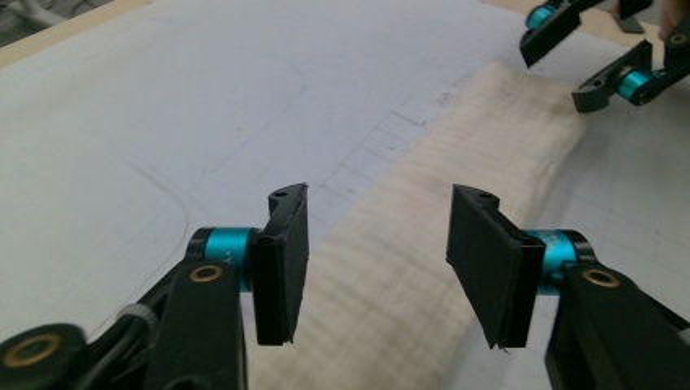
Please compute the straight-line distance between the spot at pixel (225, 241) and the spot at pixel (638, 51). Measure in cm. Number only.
24.7
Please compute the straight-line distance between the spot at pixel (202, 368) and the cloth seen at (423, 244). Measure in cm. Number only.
15.0
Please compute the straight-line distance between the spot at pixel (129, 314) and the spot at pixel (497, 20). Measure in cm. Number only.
37.2
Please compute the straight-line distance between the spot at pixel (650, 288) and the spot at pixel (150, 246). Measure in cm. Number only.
25.1
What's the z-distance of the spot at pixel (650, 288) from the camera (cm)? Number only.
17.3
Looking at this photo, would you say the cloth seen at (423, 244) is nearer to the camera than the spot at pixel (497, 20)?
Yes.
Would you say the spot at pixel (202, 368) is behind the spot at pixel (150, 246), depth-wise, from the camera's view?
No.
